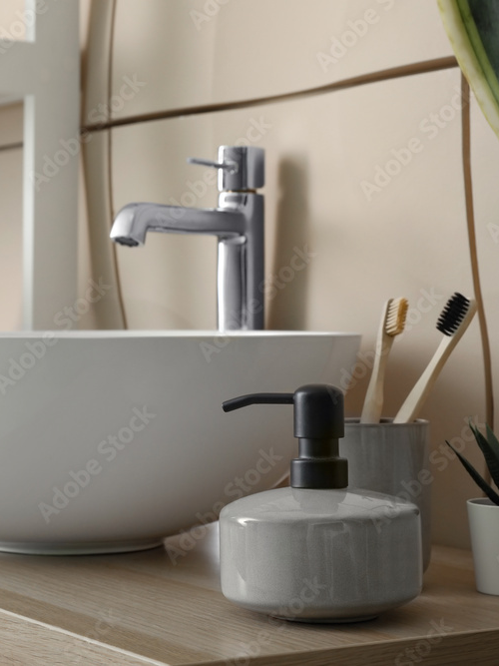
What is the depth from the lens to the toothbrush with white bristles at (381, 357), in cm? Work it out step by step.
Edges: (399, 297), (367, 423)
Actual size across the view ~ 8.6 cm
Size in the image = sqrt((399 - 367)**2 + (423 - 297)**2) = 130 px
Focal length ~ 2140 px
Depth = focal length * actual size / size in the image = 2140 * 8.6 / 130 = 141.6 cm
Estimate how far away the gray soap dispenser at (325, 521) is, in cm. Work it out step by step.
Edges: (320, 384), (320, 621)
Actual size across the view ~ 13.5 cm
Size in the image = 621 - 384 = 237 px
Depth = focal length * actual size / size in the image = 2140 * 13.5 / 237 = 121.9 cm
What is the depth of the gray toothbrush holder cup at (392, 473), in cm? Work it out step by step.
Edges: (423, 420), (423, 572)
Actual size across the view ~ 9.7 cm
Size in the image = 572 - 420 = 152 px
Depth = focal length * actual size / size in the image = 2140 * 9.7 / 152 = 136.6 cm
